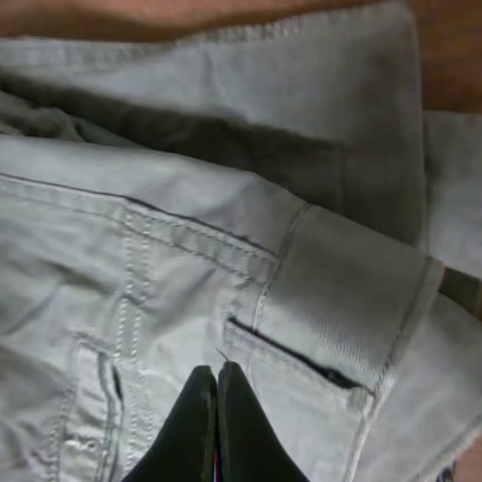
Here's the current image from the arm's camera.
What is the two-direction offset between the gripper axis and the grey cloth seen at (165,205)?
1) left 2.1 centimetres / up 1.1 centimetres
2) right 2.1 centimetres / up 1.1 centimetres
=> 1
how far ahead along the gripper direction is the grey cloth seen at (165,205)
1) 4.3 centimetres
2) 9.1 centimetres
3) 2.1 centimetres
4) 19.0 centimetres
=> 2
